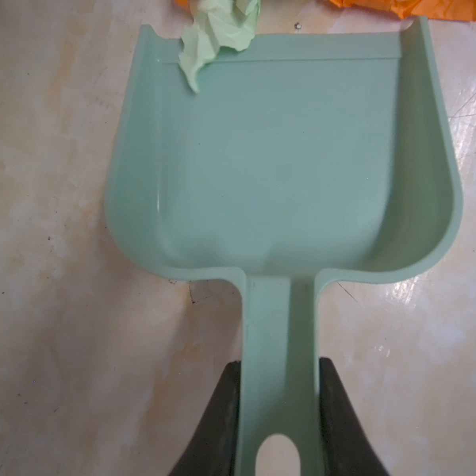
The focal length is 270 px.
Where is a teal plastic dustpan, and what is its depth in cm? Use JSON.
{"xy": [284, 184], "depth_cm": 13.5}
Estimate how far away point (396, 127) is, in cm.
13.7
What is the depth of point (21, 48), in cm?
15.2
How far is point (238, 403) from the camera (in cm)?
7.9
